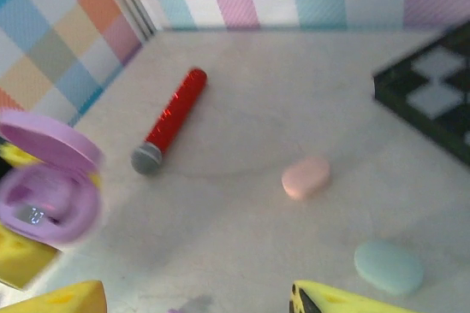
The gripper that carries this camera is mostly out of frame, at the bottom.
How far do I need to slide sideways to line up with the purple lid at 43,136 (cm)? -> Left: 6.9 centimetres.
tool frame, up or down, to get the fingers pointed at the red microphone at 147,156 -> Down.
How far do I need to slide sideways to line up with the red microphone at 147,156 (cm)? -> Left: 7.3 centimetres.
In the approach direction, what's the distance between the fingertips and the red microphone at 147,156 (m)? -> 0.417 metres.
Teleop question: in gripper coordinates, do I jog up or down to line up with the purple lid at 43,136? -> Up.
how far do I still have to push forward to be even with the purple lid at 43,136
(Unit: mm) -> 74 millimetres.
